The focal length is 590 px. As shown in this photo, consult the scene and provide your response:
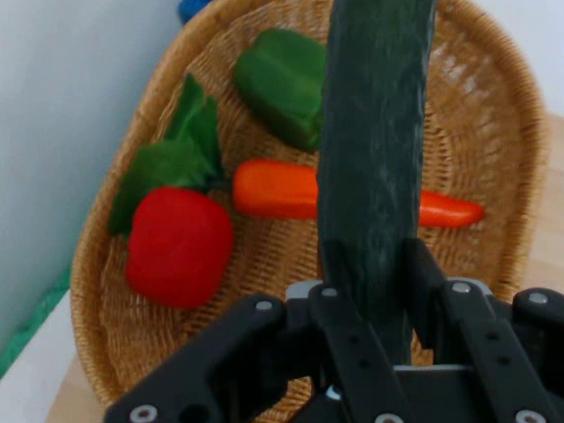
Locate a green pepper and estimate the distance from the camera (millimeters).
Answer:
(282, 80), 403 millimeters

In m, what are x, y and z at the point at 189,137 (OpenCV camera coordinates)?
(-0.066, -0.053, 0.425)

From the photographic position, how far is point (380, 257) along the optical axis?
180 mm

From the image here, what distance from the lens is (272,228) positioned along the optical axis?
0.435 metres

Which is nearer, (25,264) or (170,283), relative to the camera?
(170,283)

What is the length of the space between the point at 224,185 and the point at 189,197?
0.051 meters

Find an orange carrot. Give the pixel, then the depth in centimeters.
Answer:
(277,189), 40.5 centimeters

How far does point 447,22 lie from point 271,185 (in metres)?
0.172

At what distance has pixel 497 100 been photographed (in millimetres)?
414

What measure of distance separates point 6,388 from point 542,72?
46.9 cm

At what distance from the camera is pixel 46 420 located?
412mm

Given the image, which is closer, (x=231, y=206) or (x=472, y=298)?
(x=472, y=298)

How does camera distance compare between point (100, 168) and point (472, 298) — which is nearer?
point (472, 298)

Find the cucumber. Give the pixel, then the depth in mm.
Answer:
(375,147), 176 mm

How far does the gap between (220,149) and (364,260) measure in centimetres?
26.3

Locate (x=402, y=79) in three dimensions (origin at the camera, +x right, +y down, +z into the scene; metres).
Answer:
(0.035, -0.039, 0.175)

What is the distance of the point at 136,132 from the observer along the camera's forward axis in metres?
0.395

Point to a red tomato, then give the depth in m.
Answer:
(179,246), 0.370 m

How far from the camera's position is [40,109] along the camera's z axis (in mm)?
552

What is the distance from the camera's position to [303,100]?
0.397 metres

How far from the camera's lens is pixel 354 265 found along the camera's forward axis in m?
0.181

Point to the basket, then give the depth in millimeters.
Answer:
(111, 305), 393 millimeters
